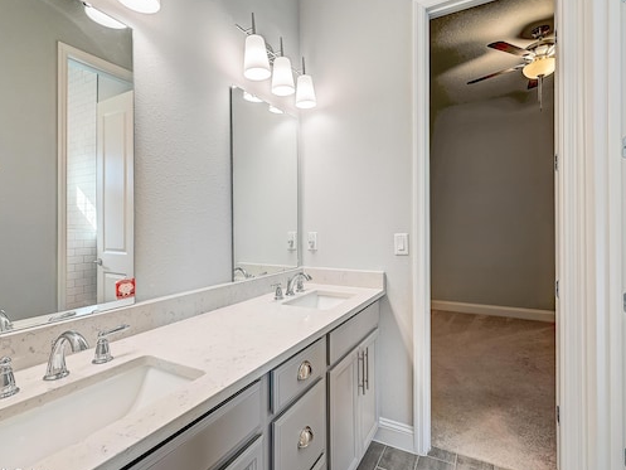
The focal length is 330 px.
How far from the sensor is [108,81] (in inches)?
46.4

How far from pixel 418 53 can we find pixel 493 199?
3061mm

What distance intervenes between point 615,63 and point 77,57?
1972 mm

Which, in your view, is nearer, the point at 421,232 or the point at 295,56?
the point at 421,232

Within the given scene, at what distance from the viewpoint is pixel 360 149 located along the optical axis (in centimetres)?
199

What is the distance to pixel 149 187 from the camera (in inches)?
51.6

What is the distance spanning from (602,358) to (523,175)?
330 cm

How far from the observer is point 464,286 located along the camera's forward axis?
4520mm

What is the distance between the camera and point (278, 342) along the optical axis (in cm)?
110

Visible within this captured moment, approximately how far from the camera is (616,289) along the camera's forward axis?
1283 mm

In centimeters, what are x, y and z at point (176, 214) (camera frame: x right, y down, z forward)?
(-59, -9, 142)

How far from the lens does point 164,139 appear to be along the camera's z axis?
137cm

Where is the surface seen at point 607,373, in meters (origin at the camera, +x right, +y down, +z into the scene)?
(1.19, 0.56, 1.31)

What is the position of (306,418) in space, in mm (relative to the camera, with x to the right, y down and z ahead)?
(-21, 651, 1172)

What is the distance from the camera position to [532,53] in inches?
100

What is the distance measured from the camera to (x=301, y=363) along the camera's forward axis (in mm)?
1141

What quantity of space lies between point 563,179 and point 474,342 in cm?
245

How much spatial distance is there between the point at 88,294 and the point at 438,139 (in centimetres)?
452

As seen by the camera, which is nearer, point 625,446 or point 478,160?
point 625,446

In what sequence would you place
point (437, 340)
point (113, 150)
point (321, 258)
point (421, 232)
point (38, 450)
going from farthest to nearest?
point (437, 340) → point (321, 258) → point (421, 232) → point (113, 150) → point (38, 450)

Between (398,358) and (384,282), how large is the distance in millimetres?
442

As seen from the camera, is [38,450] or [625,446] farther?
[625,446]

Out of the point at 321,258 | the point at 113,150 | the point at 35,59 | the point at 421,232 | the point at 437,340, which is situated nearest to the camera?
the point at 35,59
